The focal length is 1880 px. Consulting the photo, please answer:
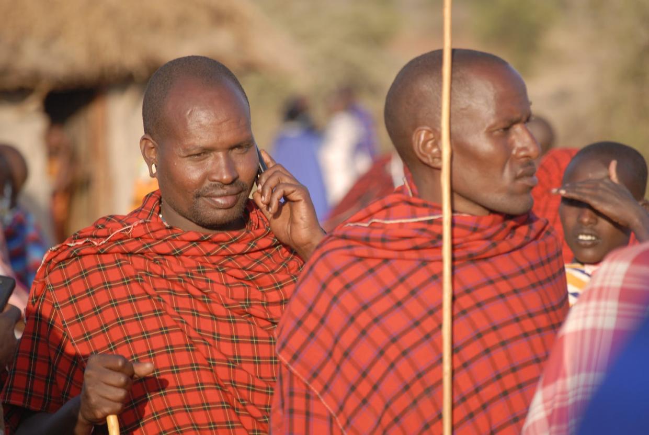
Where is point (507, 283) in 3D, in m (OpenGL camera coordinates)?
(0.60, -0.22, -6.16)

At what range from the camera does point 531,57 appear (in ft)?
169

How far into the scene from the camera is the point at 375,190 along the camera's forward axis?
14000mm

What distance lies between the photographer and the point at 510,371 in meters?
5.94

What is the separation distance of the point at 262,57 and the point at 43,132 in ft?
10.2

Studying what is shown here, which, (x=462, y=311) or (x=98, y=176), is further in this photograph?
(x=98, y=176)

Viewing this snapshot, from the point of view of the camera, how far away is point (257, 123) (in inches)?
1781

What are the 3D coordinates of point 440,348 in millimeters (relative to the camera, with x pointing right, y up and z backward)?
(360, -408, -5852)

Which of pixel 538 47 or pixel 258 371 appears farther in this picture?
pixel 538 47

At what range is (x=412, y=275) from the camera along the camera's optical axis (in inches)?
236

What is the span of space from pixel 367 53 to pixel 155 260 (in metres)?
44.9

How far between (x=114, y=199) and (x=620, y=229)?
15052mm

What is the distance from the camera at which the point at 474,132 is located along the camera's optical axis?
607 cm

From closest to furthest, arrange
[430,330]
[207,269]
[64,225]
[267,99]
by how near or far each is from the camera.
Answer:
1. [430,330]
2. [207,269]
3. [64,225]
4. [267,99]

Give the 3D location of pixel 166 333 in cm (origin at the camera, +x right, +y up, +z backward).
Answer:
(-58, -42, -685)

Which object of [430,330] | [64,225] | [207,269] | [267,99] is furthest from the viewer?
[267,99]

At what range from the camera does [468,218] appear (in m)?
6.16

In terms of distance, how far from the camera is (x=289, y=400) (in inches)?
236

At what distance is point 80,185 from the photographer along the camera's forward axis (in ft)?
75.8

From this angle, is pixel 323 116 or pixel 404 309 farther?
pixel 323 116

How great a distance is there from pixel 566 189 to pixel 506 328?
142 centimetres

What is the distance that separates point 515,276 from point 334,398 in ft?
2.56

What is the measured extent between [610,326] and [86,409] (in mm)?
2522
